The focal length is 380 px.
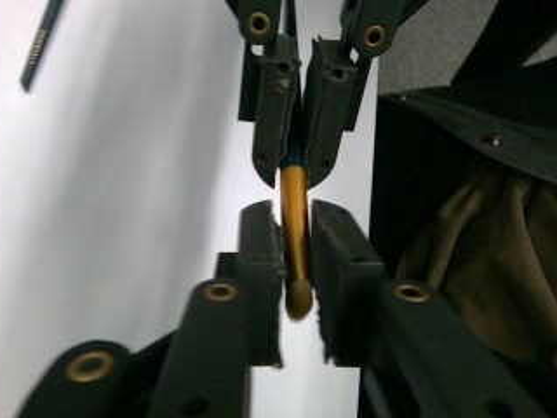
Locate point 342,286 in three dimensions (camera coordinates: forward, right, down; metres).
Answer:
(0.076, 0.013, 0.015)

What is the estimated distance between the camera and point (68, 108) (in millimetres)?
212

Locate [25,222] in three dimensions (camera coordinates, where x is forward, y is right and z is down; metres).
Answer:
(0.194, -0.135, 0.007)

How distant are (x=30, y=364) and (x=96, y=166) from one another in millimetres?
107

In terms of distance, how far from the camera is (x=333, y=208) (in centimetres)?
10.0

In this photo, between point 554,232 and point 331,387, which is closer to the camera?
point 331,387

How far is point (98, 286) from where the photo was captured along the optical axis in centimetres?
19.3

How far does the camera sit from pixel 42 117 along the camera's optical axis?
0.208 meters

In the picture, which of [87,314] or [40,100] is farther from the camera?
[40,100]

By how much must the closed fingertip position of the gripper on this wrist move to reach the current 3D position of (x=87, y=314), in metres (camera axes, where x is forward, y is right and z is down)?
(0.075, -0.102, 0.047)

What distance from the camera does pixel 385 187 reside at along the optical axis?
0.344m

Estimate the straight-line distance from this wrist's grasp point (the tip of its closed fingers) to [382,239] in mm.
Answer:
239

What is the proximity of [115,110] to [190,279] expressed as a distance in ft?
0.353

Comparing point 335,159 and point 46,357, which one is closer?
point 335,159

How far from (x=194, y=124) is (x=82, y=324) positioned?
0.410 ft

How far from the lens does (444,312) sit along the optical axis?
0.217 feet

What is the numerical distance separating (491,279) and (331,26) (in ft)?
0.691

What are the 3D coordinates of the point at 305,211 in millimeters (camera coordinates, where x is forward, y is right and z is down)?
(97, 7, 1)

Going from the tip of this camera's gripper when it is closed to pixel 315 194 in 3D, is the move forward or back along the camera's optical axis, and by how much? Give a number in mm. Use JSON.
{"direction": "forward", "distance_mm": 111}

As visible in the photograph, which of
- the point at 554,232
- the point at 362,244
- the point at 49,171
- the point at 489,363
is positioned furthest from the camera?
the point at 554,232

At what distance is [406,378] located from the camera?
6.0 centimetres

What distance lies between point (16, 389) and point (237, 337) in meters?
0.180

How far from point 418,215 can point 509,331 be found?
10.9 centimetres

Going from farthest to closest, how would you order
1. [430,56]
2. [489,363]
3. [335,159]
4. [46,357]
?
[430,56]
[46,357]
[335,159]
[489,363]

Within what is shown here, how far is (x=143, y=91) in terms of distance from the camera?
0.221 meters

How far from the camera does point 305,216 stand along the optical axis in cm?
9.7

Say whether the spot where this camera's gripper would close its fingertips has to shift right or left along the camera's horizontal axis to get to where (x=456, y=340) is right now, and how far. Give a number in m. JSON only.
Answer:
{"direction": "right", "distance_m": 0.024}
